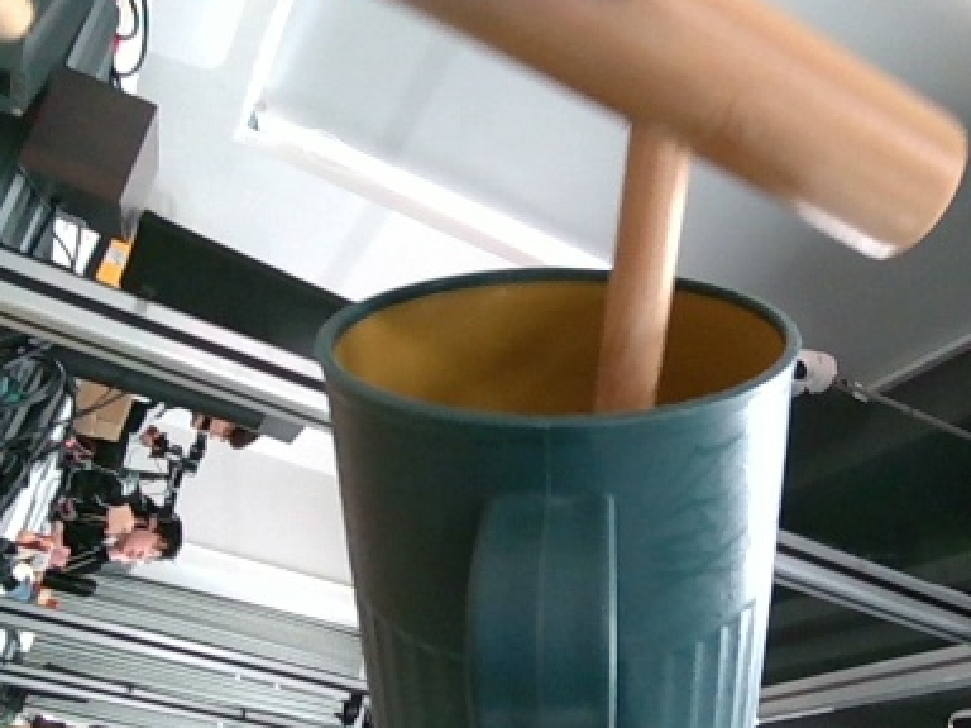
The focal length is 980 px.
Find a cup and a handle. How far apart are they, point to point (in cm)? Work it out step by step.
Cup: at (565, 562), depth ≈ 11.8 cm
Handle: at (542, 605), depth ≈ 11.4 cm
Gap across the image ≈ 0.5 cm
Depth gap = 11.8 - 11.4 = 0.4 cm
Straight-line distance = √(gap across the image² + depth gap²) = √(0.5² + 0.4²) = 0.6 cm
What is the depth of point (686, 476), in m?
0.127
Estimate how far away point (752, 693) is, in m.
0.156
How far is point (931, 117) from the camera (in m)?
0.155
